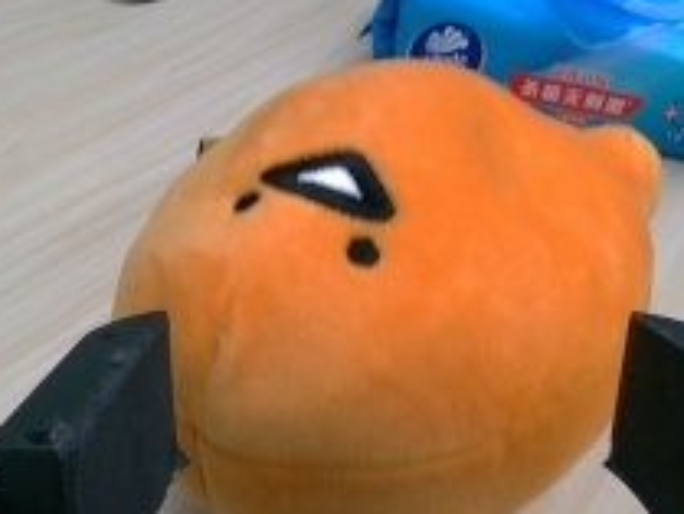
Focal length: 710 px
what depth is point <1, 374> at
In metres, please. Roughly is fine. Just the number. 0.22
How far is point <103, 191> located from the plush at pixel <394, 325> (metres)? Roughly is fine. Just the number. 0.21
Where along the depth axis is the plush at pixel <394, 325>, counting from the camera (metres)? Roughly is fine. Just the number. 0.12
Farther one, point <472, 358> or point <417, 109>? point <417, 109>
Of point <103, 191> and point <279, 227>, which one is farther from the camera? point <103, 191>
